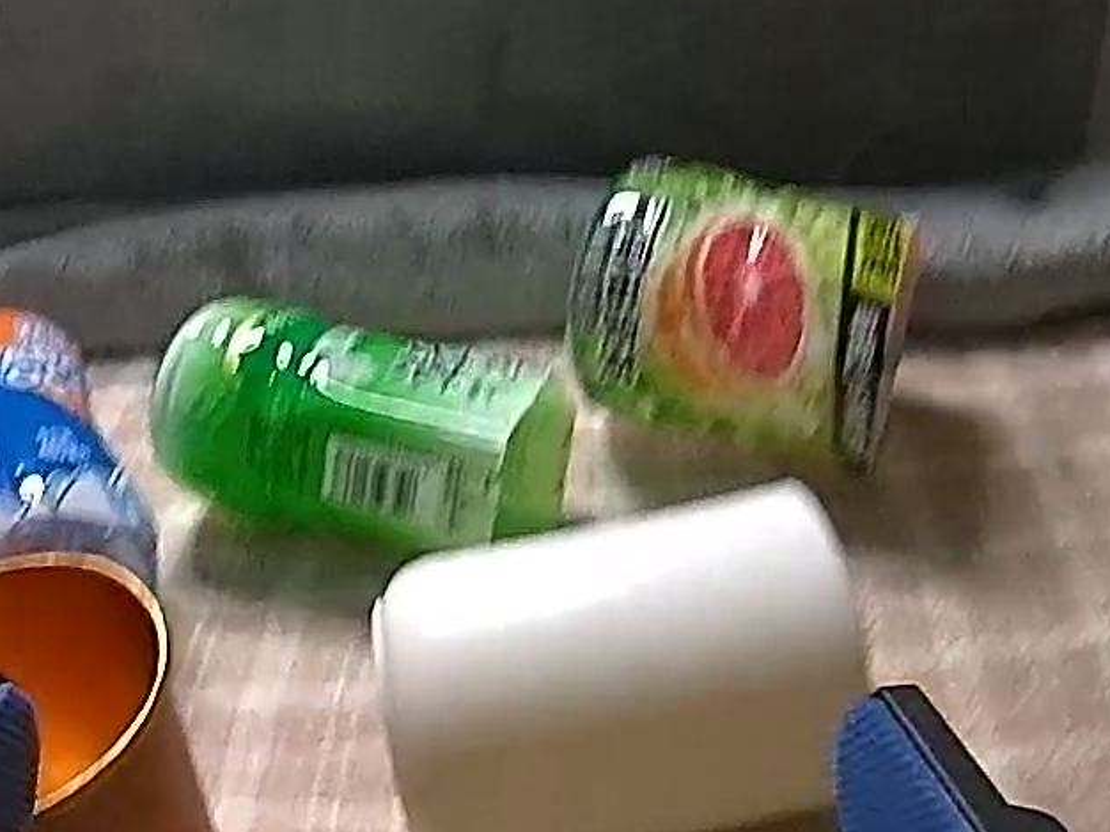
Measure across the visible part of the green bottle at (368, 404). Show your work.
Real size ≈ 5.8 cm
Edge pixels: (341, 531), (384, 332)
Size in the image = √((384 - 341)² + (531 - 332)²) = 204 px
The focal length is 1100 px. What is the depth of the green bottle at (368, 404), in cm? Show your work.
Depth = focal length · real size / size in the image = 1100 · 5.8 / 204 = 31.3 cm
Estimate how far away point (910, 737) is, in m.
0.10
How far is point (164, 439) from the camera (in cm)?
31.7
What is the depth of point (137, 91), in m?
0.42
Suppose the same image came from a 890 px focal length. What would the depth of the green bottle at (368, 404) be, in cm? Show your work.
Depth = focal length · real size / size in the image = 890 · 5.8 / 204 = 25.3 cm
